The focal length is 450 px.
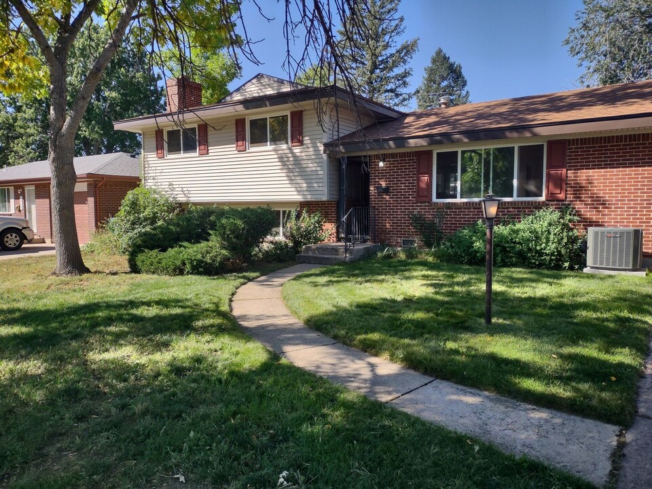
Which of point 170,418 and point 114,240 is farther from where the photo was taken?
point 114,240

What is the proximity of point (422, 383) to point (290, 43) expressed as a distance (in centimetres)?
299

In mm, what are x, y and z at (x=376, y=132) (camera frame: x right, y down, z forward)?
(1460, -3243, 13070)

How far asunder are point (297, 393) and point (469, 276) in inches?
215

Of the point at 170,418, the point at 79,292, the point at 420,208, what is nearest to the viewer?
the point at 170,418

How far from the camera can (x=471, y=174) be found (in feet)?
36.4

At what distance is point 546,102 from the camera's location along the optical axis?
1225 centimetres

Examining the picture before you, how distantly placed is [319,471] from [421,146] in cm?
963

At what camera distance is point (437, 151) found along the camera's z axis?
11.5 metres

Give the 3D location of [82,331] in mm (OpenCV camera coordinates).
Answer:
(-2830, 1007, 5266)

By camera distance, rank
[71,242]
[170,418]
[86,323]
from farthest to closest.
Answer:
[71,242] > [86,323] > [170,418]

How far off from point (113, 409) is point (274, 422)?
1.23 meters

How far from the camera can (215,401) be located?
345 cm

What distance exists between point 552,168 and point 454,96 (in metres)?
47.0

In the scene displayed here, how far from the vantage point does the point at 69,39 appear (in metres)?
9.38

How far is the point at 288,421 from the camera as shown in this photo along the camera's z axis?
3119mm

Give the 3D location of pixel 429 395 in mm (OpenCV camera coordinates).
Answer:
(841, 1227, 3678)

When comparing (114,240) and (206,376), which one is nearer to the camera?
(206,376)

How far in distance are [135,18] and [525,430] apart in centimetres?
474

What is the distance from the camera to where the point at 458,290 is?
7.18m

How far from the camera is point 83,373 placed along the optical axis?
13.3ft

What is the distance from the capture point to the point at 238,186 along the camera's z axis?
14.9 metres

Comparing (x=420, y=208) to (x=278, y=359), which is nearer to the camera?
(x=278, y=359)
